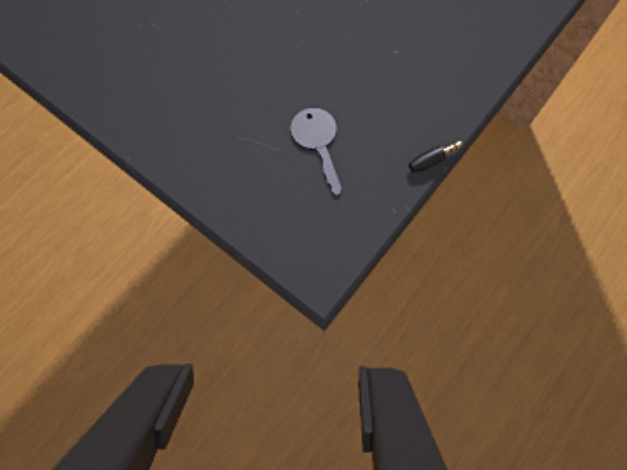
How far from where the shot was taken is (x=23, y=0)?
0.358m

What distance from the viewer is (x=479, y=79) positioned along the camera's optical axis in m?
0.333

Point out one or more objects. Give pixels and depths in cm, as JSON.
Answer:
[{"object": "plug", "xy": [432, 158], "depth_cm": 30.6}, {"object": "key", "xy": [316, 138], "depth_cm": 31.9}]

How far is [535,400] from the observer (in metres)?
1.098

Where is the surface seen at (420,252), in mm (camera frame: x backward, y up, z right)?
(-1208, -39, 252)

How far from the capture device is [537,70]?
1128 mm

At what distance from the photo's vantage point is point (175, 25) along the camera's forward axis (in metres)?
0.350

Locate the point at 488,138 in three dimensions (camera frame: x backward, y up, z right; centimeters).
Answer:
(-129.7, 24.2, 44.3)

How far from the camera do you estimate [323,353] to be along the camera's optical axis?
3.743ft

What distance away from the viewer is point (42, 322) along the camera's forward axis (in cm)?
117.8

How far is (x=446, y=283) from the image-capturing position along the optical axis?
46.57 inches
